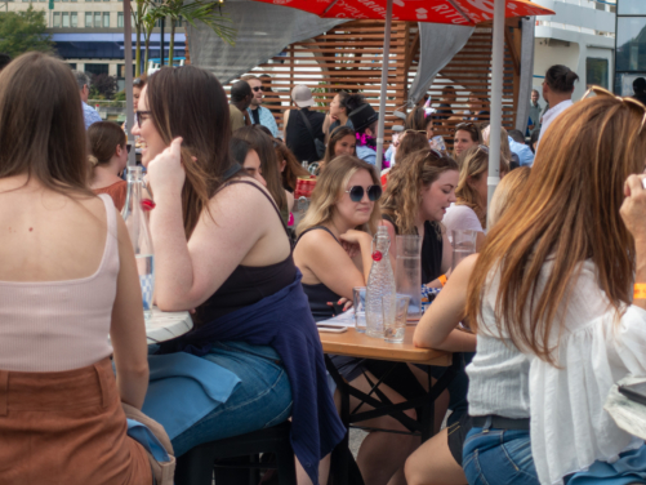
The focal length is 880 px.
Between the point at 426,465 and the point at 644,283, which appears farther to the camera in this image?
the point at 426,465

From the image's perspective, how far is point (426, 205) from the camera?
4640 mm

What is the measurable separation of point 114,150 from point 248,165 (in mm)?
1241

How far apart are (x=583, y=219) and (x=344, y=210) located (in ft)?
6.09

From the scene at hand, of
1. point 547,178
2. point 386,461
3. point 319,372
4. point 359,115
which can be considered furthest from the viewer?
point 359,115

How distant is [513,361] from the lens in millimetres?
2474

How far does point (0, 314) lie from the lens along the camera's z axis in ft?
6.41

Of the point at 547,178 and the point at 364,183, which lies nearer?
the point at 547,178

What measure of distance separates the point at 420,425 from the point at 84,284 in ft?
6.20

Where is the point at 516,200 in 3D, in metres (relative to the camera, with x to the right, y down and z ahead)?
(0.55, -0.12, 2.50)

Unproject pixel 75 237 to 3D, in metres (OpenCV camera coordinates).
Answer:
(-0.58, -0.01, 2.05)

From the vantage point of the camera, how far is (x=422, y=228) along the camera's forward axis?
15.3 feet

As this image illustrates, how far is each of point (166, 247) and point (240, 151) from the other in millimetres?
2036

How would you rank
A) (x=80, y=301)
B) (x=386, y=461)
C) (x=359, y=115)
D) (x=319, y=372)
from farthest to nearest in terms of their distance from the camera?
(x=359, y=115), (x=386, y=461), (x=319, y=372), (x=80, y=301)

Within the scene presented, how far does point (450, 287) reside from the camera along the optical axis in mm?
2712

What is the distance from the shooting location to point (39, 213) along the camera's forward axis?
2028 millimetres

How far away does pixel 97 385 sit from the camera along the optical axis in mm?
2045

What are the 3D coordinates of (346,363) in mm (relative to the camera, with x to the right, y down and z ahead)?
(98, 510, 3734)

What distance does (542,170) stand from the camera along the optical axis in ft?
7.94

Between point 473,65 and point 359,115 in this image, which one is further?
point 473,65

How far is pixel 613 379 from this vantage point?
7.46 ft

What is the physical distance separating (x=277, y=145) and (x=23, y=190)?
15.2 ft

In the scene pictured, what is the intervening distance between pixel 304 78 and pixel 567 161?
10.5 metres
